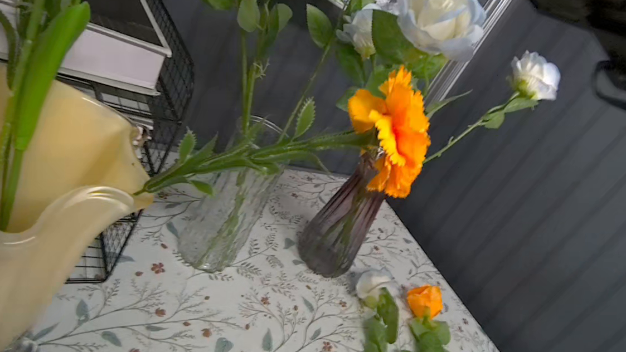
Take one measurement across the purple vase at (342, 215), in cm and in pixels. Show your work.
Physical size ≈ 7.9 cm
Edges: (327, 204), (366, 234)
Apparent size = √((366 - 327)² + (234 - 204)²) = 49 px
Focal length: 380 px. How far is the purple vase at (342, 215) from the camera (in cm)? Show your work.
Distance = focal length × physical size / apparent size = 380 × 7.9 / 49 = 61.3 cm
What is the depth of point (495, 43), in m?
0.88
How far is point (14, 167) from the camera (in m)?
0.26
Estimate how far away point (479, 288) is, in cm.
85.4
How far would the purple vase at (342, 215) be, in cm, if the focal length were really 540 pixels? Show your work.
Distance = focal length × physical size / apparent size = 540 × 7.9 / 49 = 87.1 cm
